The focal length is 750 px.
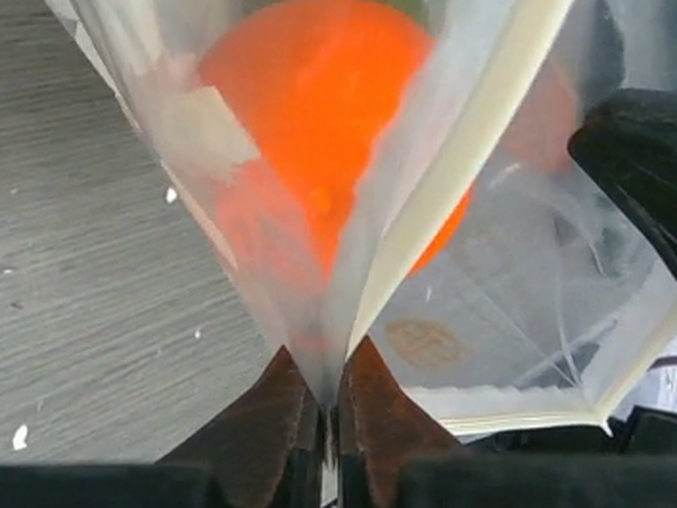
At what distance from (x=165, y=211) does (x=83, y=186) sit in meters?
0.036

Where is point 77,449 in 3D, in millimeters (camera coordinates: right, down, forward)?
(-100, 75, 287)

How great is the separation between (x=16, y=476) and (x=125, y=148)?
9.89 inches

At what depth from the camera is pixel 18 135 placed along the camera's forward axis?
0.244 m

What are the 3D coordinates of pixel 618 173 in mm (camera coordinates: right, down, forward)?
(56, -16, 149)

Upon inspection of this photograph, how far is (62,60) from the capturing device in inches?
9.80

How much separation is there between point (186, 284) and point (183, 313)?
0.040 ft

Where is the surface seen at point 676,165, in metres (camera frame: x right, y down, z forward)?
(0.063, -0.016, 0.140)

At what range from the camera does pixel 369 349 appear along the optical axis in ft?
0.416

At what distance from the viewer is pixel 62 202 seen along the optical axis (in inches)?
10.23

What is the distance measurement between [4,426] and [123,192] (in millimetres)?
93

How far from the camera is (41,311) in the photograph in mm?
263

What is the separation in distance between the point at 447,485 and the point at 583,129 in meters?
0.126

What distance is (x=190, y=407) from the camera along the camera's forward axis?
0.322m

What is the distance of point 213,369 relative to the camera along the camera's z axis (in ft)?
1.071

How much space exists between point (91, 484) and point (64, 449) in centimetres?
27.3

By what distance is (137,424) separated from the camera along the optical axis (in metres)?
0.304

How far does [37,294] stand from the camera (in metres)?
0.261
